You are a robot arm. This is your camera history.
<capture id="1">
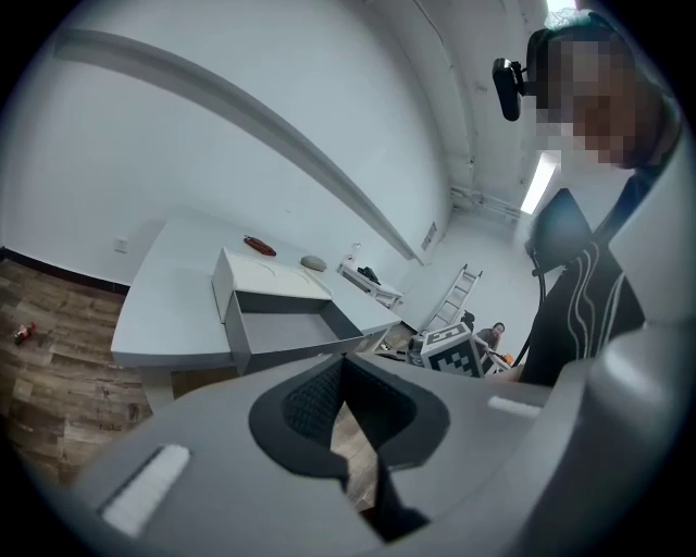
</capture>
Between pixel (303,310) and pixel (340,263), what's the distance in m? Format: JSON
{"estimate_m": 1.58}
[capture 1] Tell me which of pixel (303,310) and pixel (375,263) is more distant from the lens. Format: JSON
{"estimate": "pixel (375,263)"}
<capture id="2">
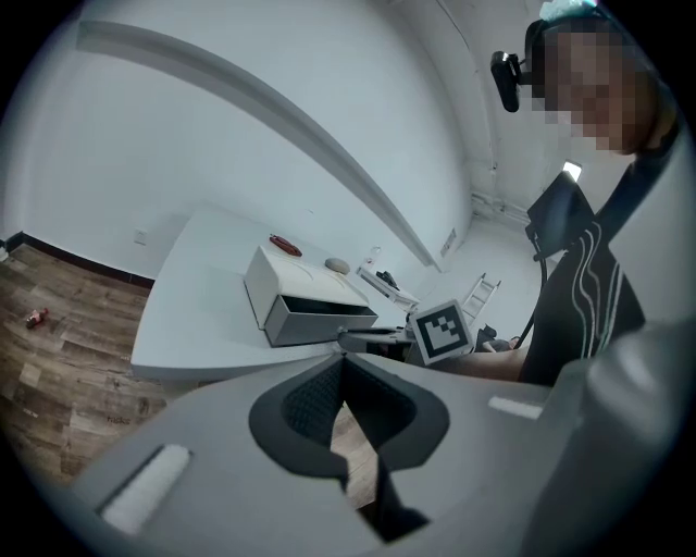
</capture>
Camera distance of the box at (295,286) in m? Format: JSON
{"estimate_m": 0.25}
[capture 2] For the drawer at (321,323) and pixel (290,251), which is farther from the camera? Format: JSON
{"estimate": "pixel (290,251)"}
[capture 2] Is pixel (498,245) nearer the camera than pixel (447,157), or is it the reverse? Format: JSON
{"estimate": "pixel (447,157)"}
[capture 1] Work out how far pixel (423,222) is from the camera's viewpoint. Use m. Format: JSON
{"estimate_m": 2.53}
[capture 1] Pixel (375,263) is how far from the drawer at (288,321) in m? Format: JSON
{"estimate_m": 2.19}
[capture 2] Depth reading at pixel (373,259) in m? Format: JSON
{"estimate_m": 1.92}
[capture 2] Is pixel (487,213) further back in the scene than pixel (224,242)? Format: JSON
{"estimate": true}
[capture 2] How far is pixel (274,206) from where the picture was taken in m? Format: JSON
{"estimate_m": 1.04}
